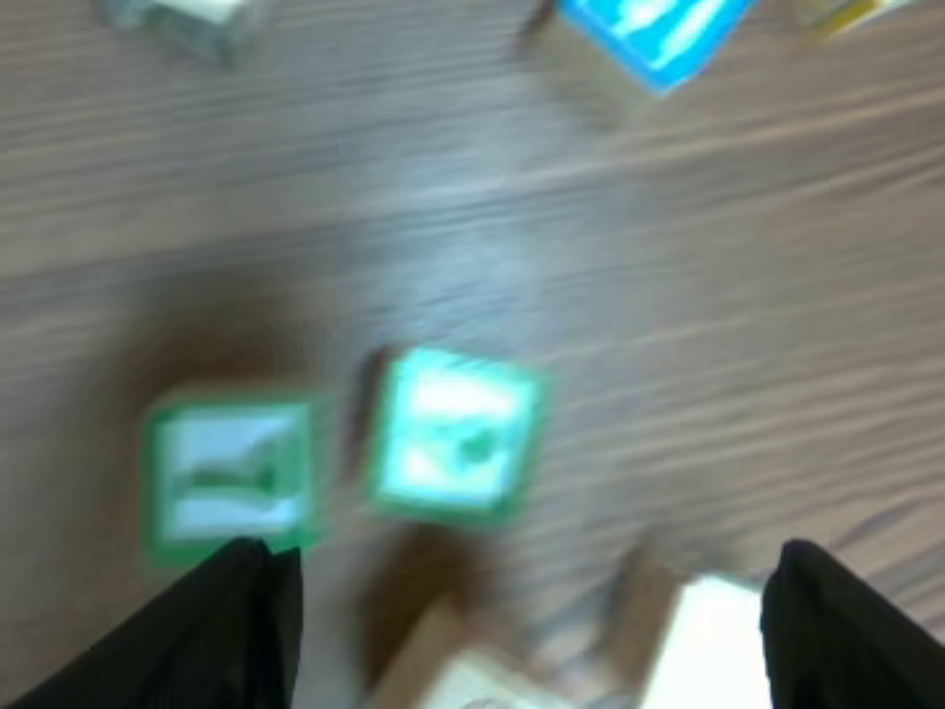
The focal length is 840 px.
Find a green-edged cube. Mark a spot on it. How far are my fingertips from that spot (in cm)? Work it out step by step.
Where the fingertips would meet: pixel (495, 588), depth ~ 9.5 cm
Green-edged cube: pixel (463, 404), depth ~ 16.0 cm
Ahead = object depth - fingertip depth = 16.0 - 9.5 = 6.5 cm
Right of the fingertips ~ -0.7 cm
Down from the fingertips ~ -1.2 cm
Total distance = sqrt(ahead**2 + right**2 + down**2) = sqrt(6.5**2 + (-0.7)**2 + (-1.2)**2) = 6.6 cm
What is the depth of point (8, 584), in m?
0.171
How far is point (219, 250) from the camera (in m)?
0.181
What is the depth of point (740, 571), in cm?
20.4
